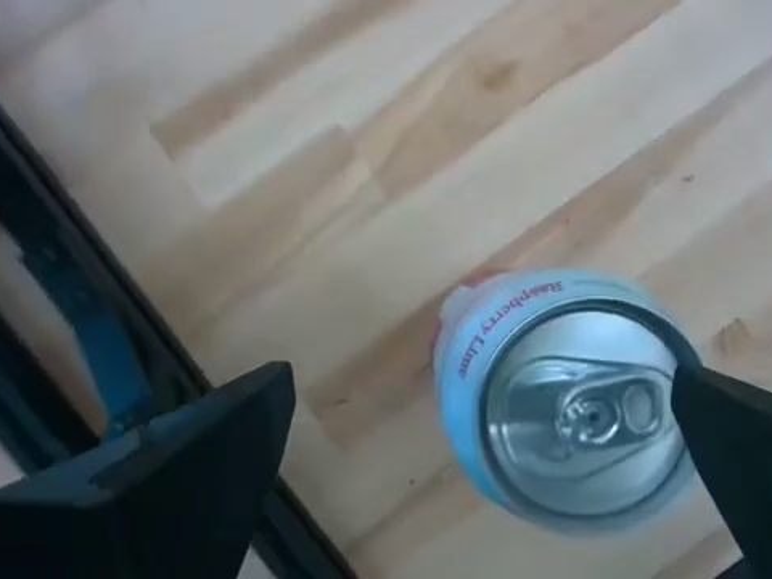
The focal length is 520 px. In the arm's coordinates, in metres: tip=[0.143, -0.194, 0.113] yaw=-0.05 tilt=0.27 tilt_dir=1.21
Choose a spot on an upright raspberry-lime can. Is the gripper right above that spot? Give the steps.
Upright raspberry-lime can: pixel (571, 394)
Where the gripper would land: (475, 369)
Error right in the image ≈ 0.023 m
Error up in the image ≈ -0.007 m
Image right, in the arm's axes = (cos(yaw), sin(yaw)) = (cos(-0.05), sin(-0.05)) = (0.999, -0.050)
Image up, in the arm's axes = (-sin(yaw), cos(yaw)) = (0.050, 0.999)
Move = error right · image right + error up · image up = 0.023 · (0.999, -0.050) + (-0.007) · (0.050, 0.999) = (0.023, -0.008) m
Goal = tip + move = (0.143, -0.194) + (0.023, -0.008) = (0.166, -0.202) m
Distance to move = √(0.023² + (-0.008)²) = 0.024 m
Lined up (within 0.02 m)? 0.024 ≥ 0.02, so no
